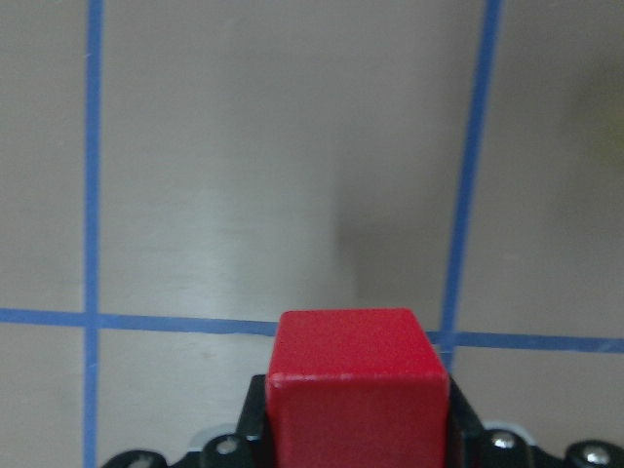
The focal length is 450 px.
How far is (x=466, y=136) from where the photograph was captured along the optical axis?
0.279 meters

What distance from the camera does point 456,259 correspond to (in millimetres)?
290

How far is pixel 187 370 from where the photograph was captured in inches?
12.12

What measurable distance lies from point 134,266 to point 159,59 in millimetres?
133

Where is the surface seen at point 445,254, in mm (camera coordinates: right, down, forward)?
(83, 12, 289)

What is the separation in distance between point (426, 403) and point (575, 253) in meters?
0.210

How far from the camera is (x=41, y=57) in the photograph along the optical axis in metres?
0.283

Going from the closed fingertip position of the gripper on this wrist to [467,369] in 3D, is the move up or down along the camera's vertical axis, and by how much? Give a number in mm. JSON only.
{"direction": "down", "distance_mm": 31}

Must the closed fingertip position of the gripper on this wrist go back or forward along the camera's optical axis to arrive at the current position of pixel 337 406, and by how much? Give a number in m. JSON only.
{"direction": "back", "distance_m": 0.033}

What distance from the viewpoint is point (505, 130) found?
0.909ft

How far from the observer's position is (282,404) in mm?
127

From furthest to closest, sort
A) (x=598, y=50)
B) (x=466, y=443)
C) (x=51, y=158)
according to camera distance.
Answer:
1. (x=51, y=158)
2. (x=598, y=50)
3. (x=466, y=443)

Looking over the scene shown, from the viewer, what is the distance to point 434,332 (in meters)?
0.297

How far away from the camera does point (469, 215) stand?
0.936ft

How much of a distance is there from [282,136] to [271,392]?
0.189 meters

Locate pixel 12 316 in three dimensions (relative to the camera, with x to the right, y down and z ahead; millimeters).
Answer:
(-207, 55, 308)

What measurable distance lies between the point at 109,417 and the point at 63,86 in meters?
0.224

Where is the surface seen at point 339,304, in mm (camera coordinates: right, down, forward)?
(17, 45, 297)

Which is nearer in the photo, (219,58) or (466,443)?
(466,443)

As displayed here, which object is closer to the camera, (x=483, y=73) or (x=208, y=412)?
(x=483, y=73)

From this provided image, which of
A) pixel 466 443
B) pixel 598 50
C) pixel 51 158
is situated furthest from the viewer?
pixel 51 158

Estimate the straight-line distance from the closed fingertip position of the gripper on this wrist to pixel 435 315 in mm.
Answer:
150

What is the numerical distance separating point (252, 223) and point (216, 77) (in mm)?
93

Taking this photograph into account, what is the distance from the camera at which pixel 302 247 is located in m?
0.293

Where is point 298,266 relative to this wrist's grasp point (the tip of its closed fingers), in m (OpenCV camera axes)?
(-0.023, -0.037, 0.135)

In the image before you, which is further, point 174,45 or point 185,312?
point 185,312

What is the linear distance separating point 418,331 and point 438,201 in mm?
151
